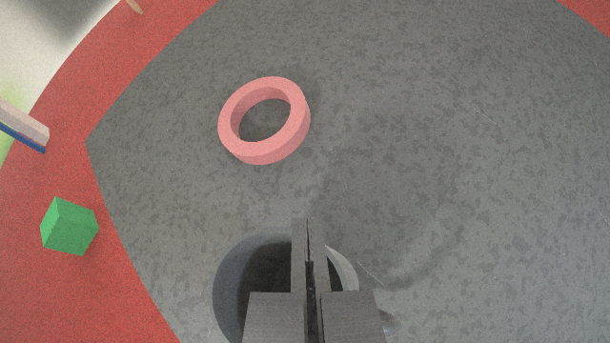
Between point (277, 10) and the mug located at (270, 272), the one more in the foreground is the mug located at (270, 272).
Between point (418, 94) and point (65, 273), the one more in the foreground is point (418, 94).
Point (409, 259) lies at roughly 23 cm from the camera.
Seen from the camera, point (393, 227) lies at a depth of 25 cm.
The actual distance between point (409, 259) and point (574, 76) is close to 38 cm.
